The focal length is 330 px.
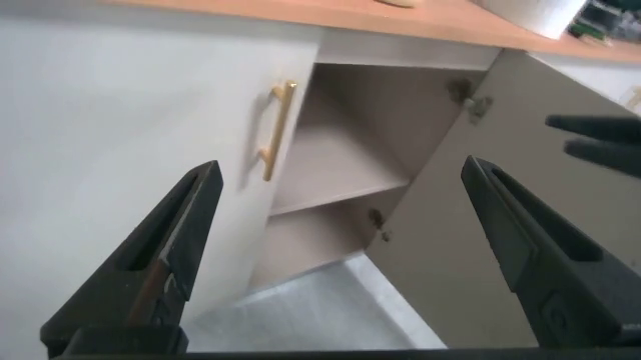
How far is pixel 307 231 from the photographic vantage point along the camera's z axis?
95.7 cm

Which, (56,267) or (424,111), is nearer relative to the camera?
(56,267)

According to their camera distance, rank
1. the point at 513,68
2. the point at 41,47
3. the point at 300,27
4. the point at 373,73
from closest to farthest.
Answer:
the point at 41,47 → the point at 300,27 → the point at 513,68 → the point at 373,73

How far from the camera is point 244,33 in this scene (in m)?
0.31

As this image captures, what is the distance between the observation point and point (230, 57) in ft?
1.04

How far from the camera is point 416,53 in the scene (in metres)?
0.47

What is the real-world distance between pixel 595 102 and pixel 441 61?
0.24m

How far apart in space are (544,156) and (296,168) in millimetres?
459

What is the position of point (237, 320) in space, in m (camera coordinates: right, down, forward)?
(-0.214, 0.360, 0.857)

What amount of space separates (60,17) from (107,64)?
42mm

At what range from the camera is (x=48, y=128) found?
283 millimetres

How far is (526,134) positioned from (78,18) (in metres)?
0.64

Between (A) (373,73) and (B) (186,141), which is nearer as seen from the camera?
(B) (186,141)

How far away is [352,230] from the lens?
101.2 centimetres

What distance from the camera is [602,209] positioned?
1.700ft

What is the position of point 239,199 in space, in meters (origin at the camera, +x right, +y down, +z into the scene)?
(-0.119, 0.023, 0.491)

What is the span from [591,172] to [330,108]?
1.958ft

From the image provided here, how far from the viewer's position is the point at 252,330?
2.792 feet

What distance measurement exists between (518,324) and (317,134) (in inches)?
24.14

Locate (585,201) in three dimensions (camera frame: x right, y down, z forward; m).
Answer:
(0.438, 0.029, 0.532)

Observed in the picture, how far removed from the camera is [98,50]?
25.8 centimetres

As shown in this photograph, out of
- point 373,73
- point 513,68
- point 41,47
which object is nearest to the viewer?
point 41,47

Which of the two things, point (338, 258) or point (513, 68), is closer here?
point (513, 68)
